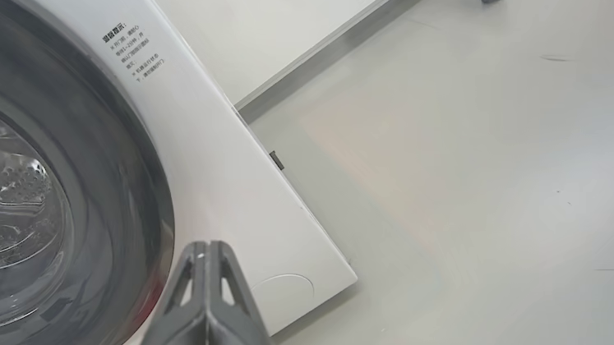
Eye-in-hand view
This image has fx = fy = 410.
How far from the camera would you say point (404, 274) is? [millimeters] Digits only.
604

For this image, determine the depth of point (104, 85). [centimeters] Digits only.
32.5

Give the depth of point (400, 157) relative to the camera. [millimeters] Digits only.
781

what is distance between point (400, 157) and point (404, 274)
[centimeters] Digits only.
24.8

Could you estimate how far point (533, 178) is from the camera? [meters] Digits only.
0.625

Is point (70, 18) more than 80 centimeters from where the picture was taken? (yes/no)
no

